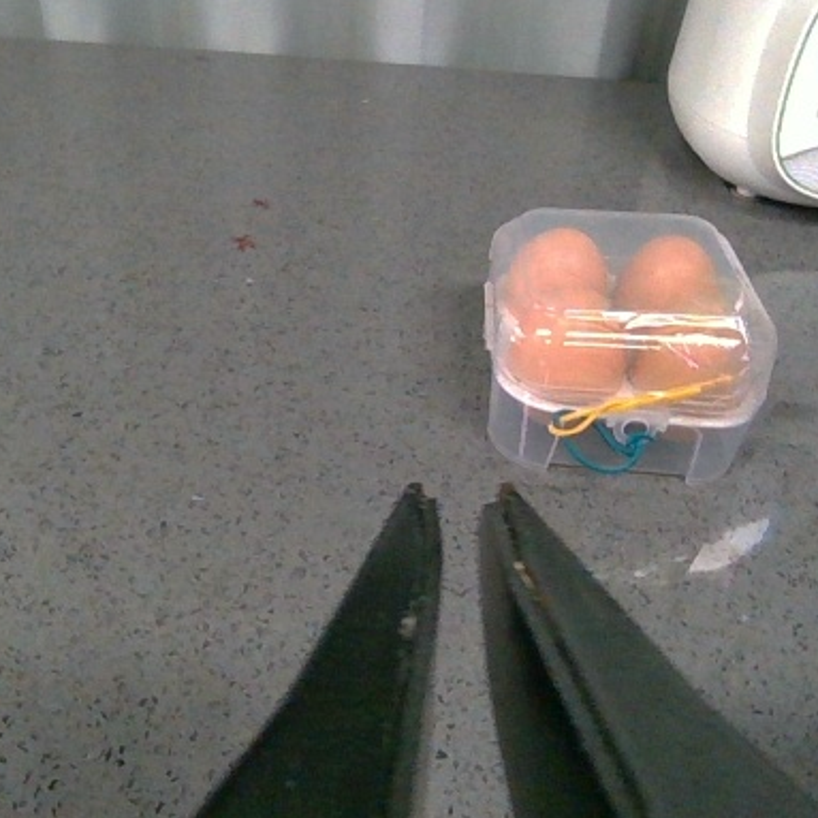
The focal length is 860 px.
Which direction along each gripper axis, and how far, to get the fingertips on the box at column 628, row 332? right 0.079 m, then down 0.076 m, then forward 0.178 m
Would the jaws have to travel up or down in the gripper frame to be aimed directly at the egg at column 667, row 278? down
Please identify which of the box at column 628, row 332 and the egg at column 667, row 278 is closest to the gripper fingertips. box
